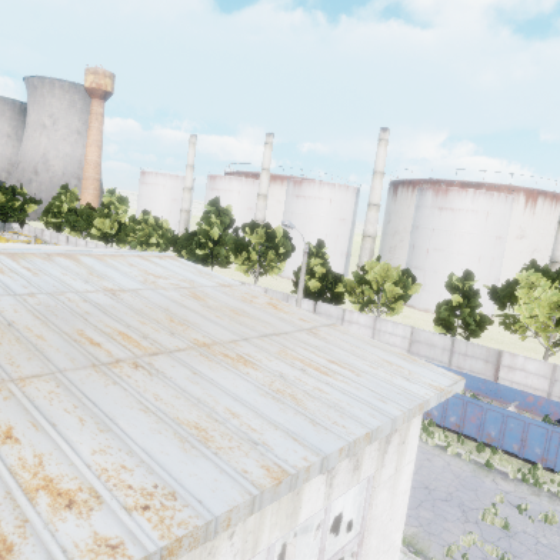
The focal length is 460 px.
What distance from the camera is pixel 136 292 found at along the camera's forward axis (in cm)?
877

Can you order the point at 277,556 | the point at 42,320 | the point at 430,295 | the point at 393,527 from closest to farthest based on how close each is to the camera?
the point at 42,320
the point at 393,527
the point at 277,556
the point at 430,295

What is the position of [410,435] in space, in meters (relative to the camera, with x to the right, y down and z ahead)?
(2.12, 2.51, 7.51)

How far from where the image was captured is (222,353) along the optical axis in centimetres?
670

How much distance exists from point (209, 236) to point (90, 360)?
150 ft

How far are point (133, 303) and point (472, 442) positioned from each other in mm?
22349

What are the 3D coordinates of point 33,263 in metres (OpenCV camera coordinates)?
(-4.98, -0.34, 9.21)

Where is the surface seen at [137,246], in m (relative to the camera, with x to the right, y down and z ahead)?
(-17.86, -4.26, 57.25)

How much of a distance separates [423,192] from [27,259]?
62.0 meters

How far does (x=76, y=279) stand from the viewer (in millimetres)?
8769

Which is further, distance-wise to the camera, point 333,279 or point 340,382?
point 333,279

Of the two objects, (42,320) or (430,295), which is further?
(430,295)

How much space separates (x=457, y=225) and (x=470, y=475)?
45520 millimetres

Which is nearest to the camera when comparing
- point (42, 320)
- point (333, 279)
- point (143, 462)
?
point (143, 462)

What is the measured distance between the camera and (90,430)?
4251mm

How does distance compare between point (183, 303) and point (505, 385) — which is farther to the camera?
point (505, 385)

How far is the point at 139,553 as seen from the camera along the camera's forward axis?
10.1 feet

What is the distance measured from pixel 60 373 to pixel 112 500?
2147 millimetres

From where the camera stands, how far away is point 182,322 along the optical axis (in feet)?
25.1

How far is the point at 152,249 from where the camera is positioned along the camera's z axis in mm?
57462

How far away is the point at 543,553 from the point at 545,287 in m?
18.6

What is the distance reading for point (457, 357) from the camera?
31.7 metres

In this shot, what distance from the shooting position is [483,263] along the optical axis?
6129 cm
